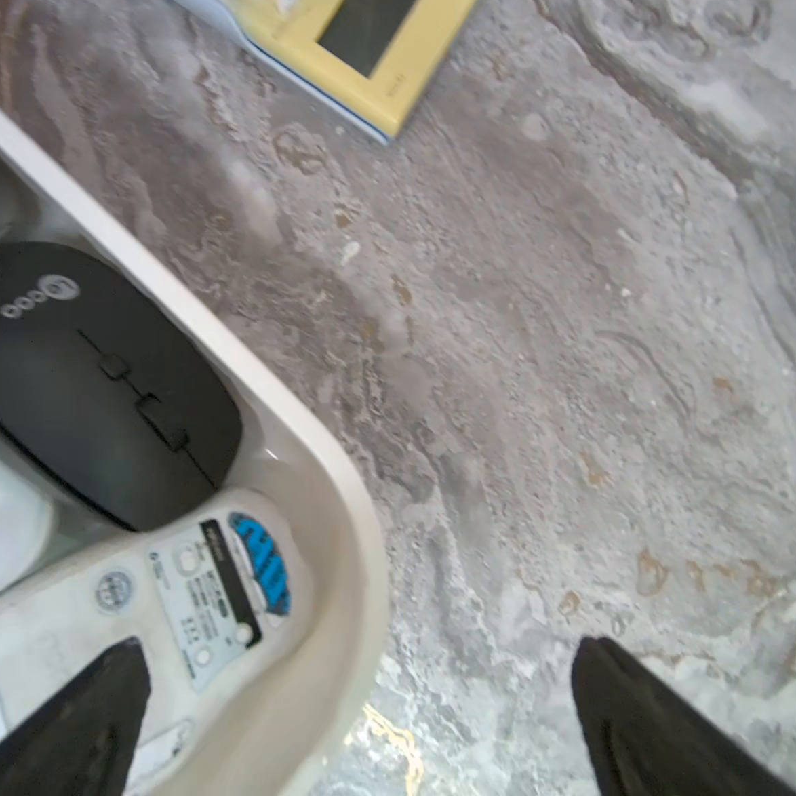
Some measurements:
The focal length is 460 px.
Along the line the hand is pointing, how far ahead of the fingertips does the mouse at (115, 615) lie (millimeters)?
Around 30 mm forward.

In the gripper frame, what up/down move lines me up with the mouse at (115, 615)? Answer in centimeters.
Move 2.5 cm down.

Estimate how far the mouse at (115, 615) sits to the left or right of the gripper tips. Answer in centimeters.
About 7.1 cm left.

